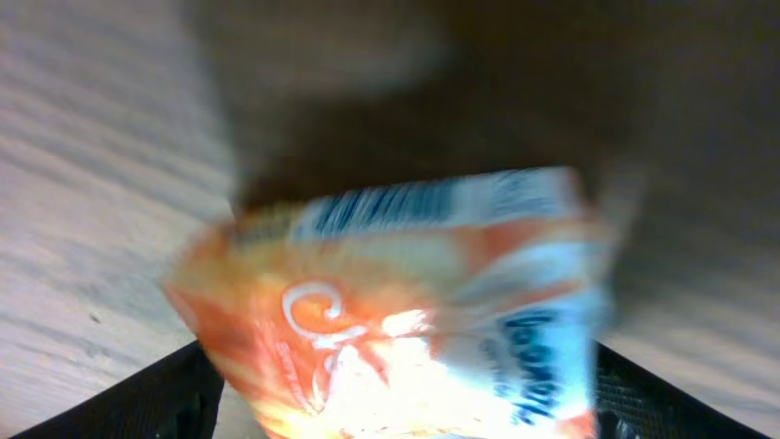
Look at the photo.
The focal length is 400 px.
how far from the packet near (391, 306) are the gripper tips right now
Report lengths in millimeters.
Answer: About 31 millimeters from the packet near (391, 306).
